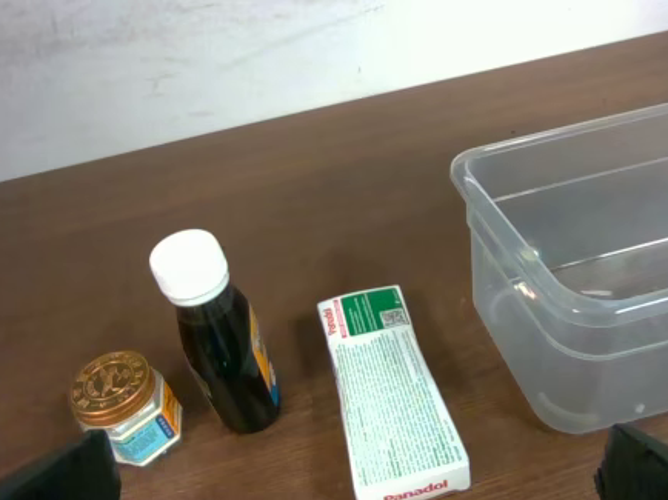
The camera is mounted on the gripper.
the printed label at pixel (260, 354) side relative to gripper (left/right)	Left.
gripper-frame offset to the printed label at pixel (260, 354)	Left: 5.1 centimeters, down: 7.3 centimeters, forward: 13.9 centimeters.
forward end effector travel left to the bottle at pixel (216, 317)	12.0 centimeters.
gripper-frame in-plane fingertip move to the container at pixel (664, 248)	Right: 20.4 centimeters, down: 5.7 centimeters.
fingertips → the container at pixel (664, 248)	32.0 centimeters.
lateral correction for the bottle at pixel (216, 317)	Left.
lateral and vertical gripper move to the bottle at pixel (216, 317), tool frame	Left: 6.4 centimeters, down: 4.0 centimeters.
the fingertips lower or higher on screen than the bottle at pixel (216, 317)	Lower.
